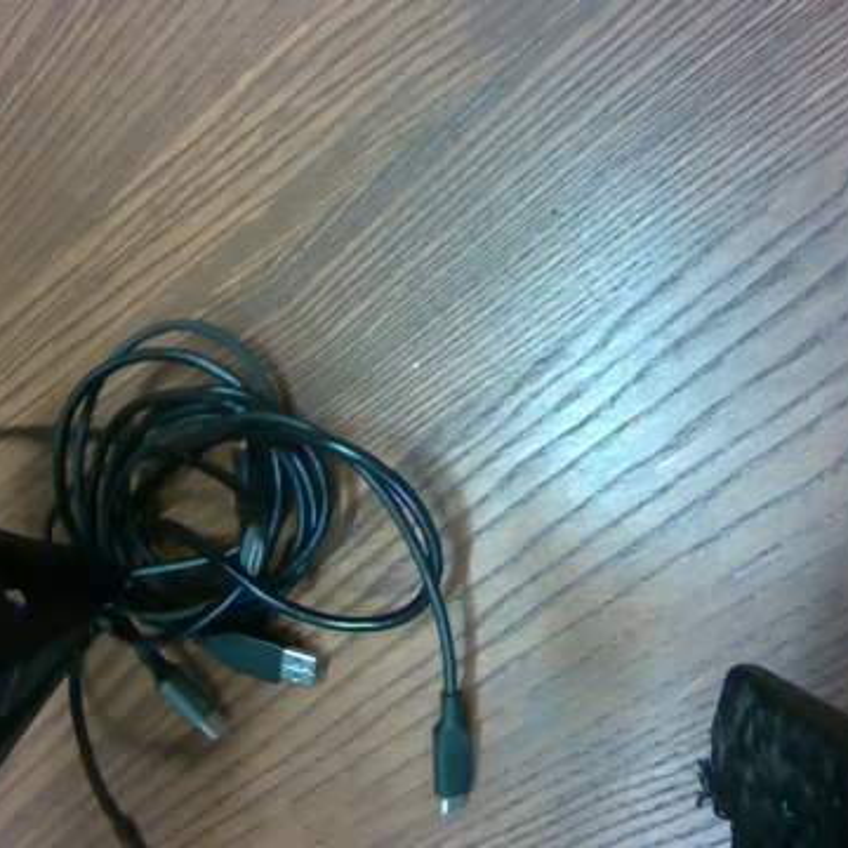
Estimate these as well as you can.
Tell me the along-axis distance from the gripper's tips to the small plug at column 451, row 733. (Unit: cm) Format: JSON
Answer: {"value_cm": 10.9}
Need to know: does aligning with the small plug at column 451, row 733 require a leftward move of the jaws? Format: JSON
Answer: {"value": false}
